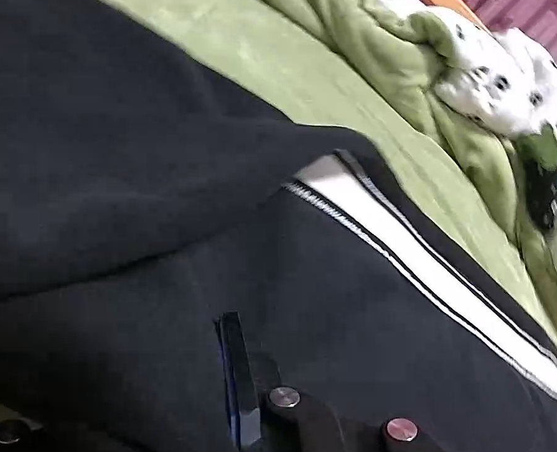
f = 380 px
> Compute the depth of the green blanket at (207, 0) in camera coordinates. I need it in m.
That's 0.380 metres.
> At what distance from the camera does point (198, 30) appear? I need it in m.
About 0.304 metres from the camera.
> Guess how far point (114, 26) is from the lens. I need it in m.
Maybe 0.197 metres.
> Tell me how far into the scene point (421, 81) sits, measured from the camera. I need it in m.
0.557 metres or so.
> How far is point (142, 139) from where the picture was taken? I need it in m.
Roughly 0.159 metres from the viewpoint.
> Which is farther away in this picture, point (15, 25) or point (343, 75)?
That would be point (343, 75).
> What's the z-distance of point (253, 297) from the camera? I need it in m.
About 0.158 metres.
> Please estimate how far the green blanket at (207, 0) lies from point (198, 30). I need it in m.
Roughly 0.114 metres in a straight line.
